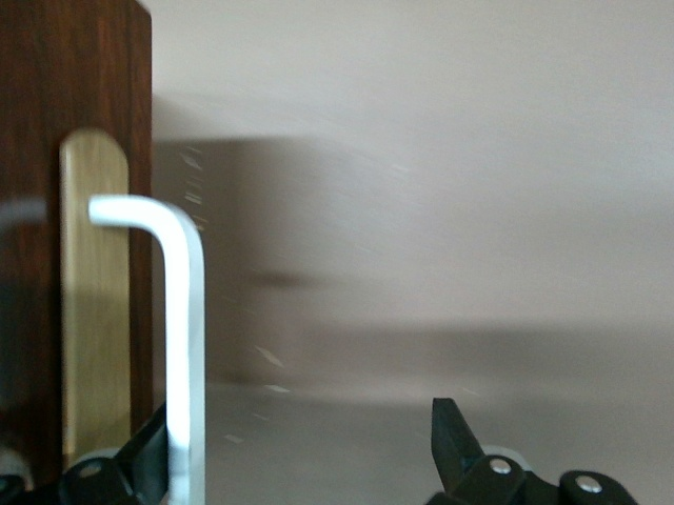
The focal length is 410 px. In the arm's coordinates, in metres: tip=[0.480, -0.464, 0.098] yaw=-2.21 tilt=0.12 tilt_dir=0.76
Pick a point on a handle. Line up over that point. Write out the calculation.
Handle: at (172, 226)
Going straight down, the gripper lands at: (343, 340)
Gap right in the picture ≈ -0.036 m
Gap up in the picture ≈ 0.075 m
Picture right, in the arm's axes = (cos(yaw), sin(yaw)) = (cos(-2.21), sin(-2.21)) = (-0.597, -0.803)
Picture up, in the arm's axes = (-sin(yaw), cos(yaw)) = (0.803, -0.597)
Move = gap right × picture right + gap up × picture up = -0.036 × (-0.597, -0.803) + 0.075 × (0.803, -0.597) = (0.082, -0.016) m
Goal = tip + move = (0.480, -0.464) + (0.082, -0.016) = (0.562, -0.480) m
Distance to move = √(0.082² + (-0.016)²) = 0.084 m
Lined up already (within 0.02 m)? 0.084 ≥ 0.02, so no
